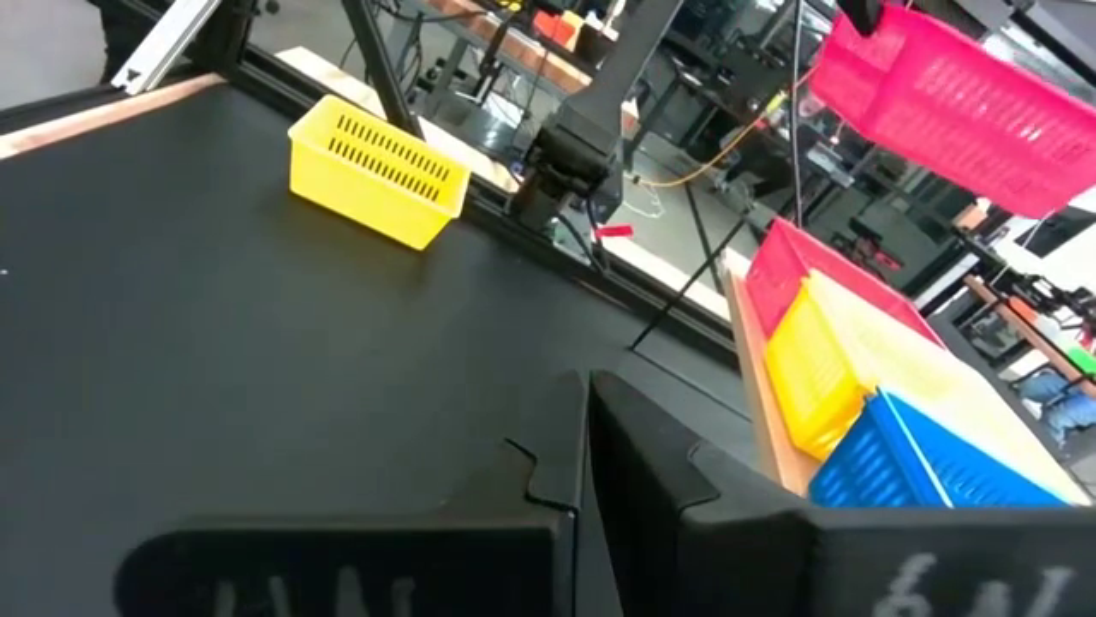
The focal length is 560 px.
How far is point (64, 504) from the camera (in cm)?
24.1
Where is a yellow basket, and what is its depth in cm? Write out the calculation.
Position in the image: (386, 199)
Endpoints: (290, 132), (457, 215)
Span in pixels = sqrt((457 - 290)^2 + (215 - 132)^2) = 186 px
Real span ≈ 15.3 cm
Depth = focal length * real span / span in pixels = 560 * 15.3 / 186 = 46.1 cm
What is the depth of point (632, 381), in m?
0.55
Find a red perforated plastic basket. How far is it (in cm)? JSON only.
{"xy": [793, 254], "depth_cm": 40.5}
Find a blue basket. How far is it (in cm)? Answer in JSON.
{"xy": [899, 463], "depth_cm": 22.9}
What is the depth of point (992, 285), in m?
3.11
